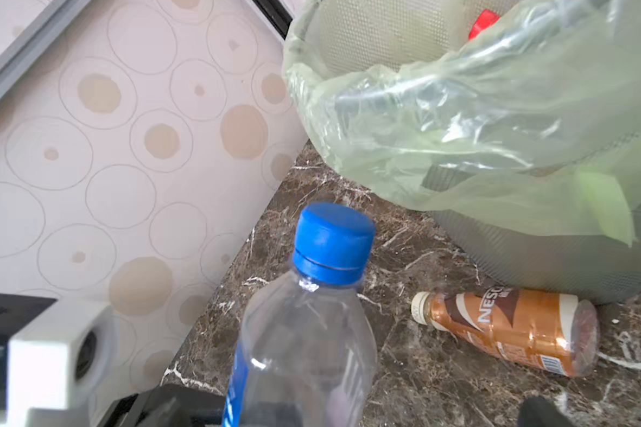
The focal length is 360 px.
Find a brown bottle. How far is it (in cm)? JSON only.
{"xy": [533, 328], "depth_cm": 28.0}
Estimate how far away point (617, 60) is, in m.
0.122
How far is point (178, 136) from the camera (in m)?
0.668
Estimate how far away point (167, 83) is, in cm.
64.5
